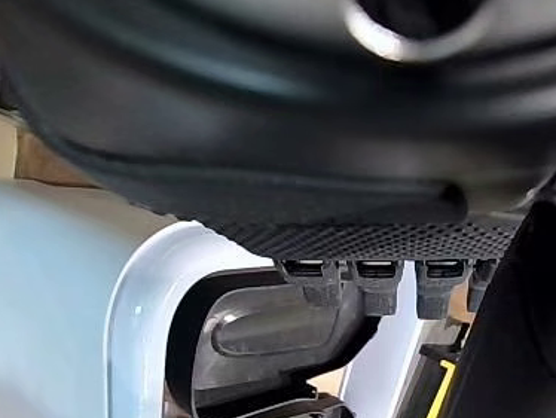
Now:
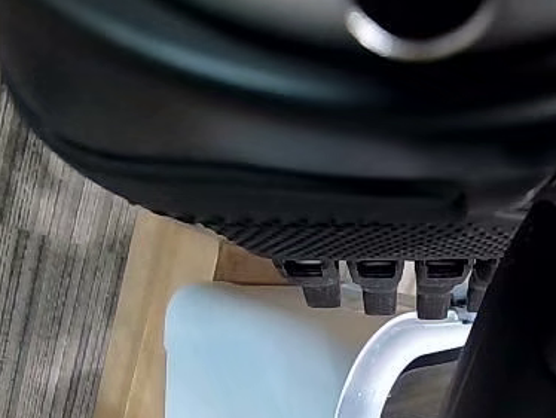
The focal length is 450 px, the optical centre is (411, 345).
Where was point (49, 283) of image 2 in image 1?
out of view
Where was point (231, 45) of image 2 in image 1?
on the gripper
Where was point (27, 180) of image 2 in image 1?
out of view
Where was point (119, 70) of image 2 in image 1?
on the gripper
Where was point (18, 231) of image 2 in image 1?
out of view
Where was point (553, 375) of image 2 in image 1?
on the gripper
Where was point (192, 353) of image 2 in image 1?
out of view
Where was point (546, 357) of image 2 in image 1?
on the gripper
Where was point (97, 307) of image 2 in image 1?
out of view
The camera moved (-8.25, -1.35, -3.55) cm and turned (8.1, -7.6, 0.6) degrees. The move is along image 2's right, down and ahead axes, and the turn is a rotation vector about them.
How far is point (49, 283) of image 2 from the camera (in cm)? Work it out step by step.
In image 1: out of view, so can't triangulate
Estimated depth ~ 53.0 cm
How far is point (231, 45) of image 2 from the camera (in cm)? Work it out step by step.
In image 1: it moves with the camera, so can't triangulate
Estimated depth ~ 4.4 cm
